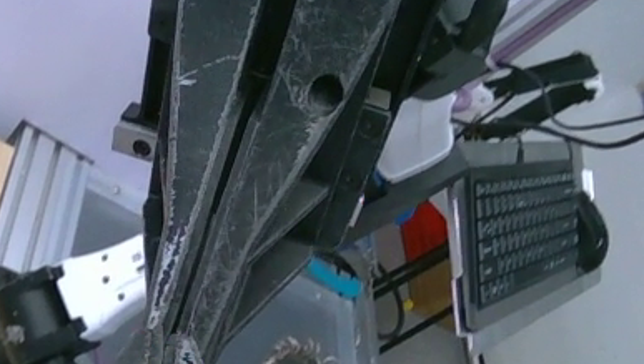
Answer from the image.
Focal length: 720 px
[request] What is the distance between the camera and the spot at (325, 328)? Measure in inches.
[reply] 39.9 in.
[request] What is the distance between the camera and the spot at (378, 283)? Measure in inches.
[reply] 94.8 in.
[request] What is the distance between the camera and the spot at (491, 196)? Measure in inches.
[reply] 27.7 in.
[request] What is the distance between the camera and the spot at (42, 208)? Measure in inches.
[reply] 30.1 in.
[request] What is the distance between the camera and the spot at (641, 50)? Measure in inches.
[reply] 113.8 in.
[request] What is the distance between the camera and the spot at (7, 218)? Measure in inches.
[reply] 28.3 in.
